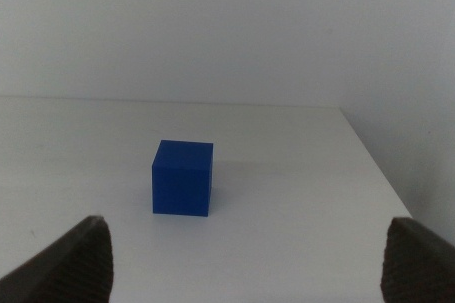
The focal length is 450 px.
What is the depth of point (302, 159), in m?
0.532
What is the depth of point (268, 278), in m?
0.356
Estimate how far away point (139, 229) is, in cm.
39.3
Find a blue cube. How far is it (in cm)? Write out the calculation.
Location: (182, 178)
Edge pixels: (179, 214), (184, 141)
Size in pixels = √((184 − 179)² + (214 − 141)²) = 73 px
Actual size ≈ 6.9 cm
Distance from the camera = focal length × actual size ÷ size in pixels = 450 × 6.9 ÷ 73 = 42.5 cm
